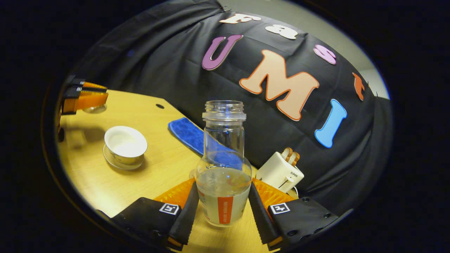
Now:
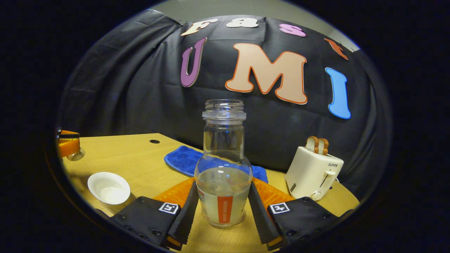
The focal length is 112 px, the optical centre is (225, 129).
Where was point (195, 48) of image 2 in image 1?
[228, 40]
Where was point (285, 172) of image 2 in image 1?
[258, 168]
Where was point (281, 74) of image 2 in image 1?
[289, 90]
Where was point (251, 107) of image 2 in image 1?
[252, 106]
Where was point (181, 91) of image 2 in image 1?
[199, 71]
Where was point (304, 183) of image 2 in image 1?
[267, 180]
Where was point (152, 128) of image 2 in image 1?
[160, 93]
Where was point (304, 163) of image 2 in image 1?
[274, 165]
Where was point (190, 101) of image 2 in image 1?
[203, 81]
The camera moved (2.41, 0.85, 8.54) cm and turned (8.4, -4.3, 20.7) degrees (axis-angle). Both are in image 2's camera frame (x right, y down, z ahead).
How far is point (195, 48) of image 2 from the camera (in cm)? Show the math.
Match in image 1: (228, 40)
Lens distortion: too large to triangulate
Depth ≈ 47.7 cm
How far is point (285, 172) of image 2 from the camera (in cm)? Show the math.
Match in image 1: (258, 168)
Lens distortion: too large to triangulate
Depth ≈ 43.7 cm
